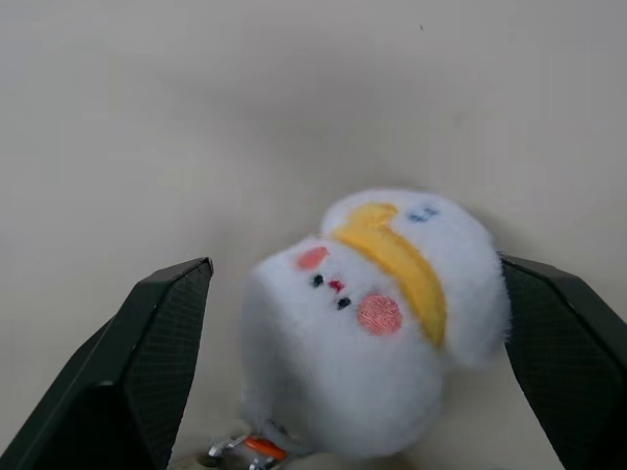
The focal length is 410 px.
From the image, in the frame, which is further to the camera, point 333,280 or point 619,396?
point 333,280

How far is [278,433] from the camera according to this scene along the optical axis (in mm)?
105

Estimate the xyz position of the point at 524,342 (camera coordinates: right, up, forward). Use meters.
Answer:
(0.042, -0.022, 0.083)

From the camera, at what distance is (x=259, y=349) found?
10.6 cm

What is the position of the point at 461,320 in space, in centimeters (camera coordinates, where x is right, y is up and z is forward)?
(3.4, -2.0, 9.5)

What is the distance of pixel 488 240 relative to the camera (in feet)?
0.343

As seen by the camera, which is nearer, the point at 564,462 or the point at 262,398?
the point at 564,462

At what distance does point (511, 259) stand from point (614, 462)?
4.5 cm

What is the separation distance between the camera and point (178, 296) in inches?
3.12

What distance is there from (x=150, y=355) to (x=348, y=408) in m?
0.045

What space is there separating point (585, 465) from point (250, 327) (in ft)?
0.243

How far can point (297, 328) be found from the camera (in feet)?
0.314

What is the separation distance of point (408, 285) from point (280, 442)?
0.175ft

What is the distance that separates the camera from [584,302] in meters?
0.072

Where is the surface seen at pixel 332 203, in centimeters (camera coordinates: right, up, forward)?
(0.6, 1.0, 13.4)

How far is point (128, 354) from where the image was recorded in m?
0.061

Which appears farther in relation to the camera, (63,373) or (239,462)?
(239,462)

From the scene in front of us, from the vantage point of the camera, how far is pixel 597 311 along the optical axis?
0.070 meters

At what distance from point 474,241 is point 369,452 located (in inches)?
2.15

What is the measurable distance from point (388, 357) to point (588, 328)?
38mm

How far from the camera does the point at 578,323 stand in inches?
2.72
